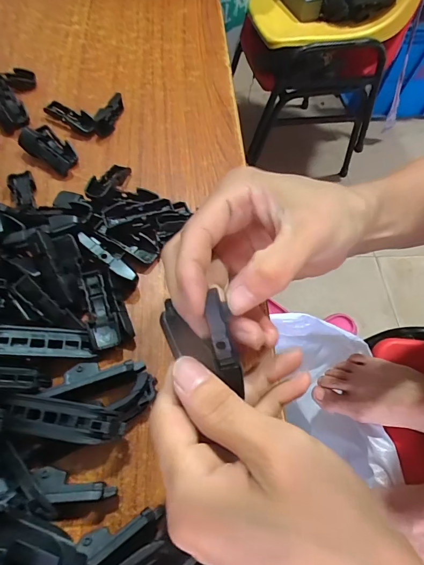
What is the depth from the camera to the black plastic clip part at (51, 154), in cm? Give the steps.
Edge pixels: (23, 128), (73, 168)
Real size across the view ≈ 5.4 cm
Apparent size = √((73 - 23)² + (168 - 128)²) = 64 px
Focal length ≈ 340 px
Distance = focal length × real size / apparent size = 340 × 5.4 / 64 = 28.7 cm
